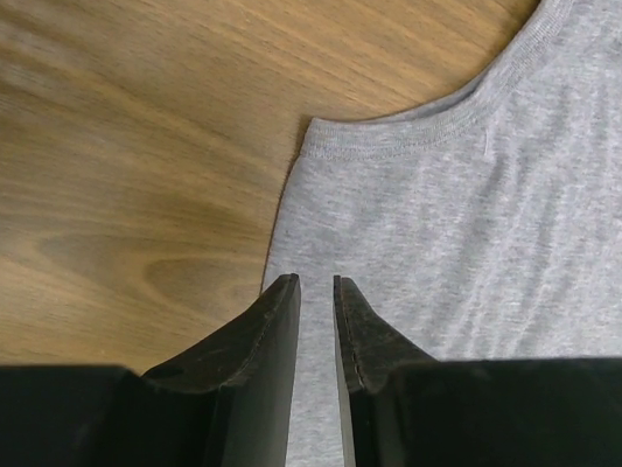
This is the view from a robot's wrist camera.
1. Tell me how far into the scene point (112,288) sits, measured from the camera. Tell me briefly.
17.0 centimeters.
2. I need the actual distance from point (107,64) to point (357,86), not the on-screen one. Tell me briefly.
Around 8.9 centimeters, point to point.
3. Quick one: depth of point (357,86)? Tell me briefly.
It's roughly 17.7 centimeters from the lens.
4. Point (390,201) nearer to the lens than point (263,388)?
no
